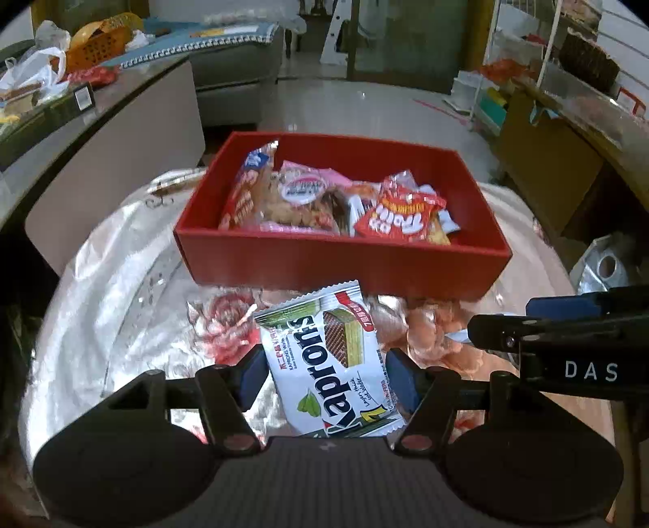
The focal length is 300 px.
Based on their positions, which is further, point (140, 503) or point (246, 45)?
point (246, 45)

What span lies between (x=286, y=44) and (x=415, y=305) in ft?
8.33

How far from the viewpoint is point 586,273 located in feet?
1.39

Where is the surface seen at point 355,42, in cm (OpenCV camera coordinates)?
(17.4, -143.2, 138.0)

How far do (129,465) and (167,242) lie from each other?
0.973ft

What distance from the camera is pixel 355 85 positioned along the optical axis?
1461 mm

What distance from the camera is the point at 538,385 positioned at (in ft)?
0.29

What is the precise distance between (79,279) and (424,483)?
0.37 metres

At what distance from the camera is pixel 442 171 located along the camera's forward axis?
0.35m

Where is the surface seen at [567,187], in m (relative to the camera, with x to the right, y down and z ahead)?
(0.560, -0.218, 0.509)

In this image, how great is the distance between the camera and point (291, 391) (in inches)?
5.36

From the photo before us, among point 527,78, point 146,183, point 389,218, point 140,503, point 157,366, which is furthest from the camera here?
point 527,78

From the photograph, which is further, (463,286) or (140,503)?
(463,286)

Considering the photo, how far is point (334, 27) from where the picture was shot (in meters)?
1.56

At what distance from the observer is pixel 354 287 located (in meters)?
0.15

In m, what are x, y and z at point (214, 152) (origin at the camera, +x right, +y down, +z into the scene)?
(-0.381, -0.437, 0.909)

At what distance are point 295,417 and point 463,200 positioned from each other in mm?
287

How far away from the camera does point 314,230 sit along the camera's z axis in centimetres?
25.7

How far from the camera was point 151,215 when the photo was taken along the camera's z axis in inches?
12.52

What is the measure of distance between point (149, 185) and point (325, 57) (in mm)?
2075

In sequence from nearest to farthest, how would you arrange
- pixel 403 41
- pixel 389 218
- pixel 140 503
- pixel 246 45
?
pixel 140 503 → pixel 389 218 → pixel 246 45 → pixel 403 41

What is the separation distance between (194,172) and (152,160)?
0.602 ft

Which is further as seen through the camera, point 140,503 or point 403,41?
point 403,41
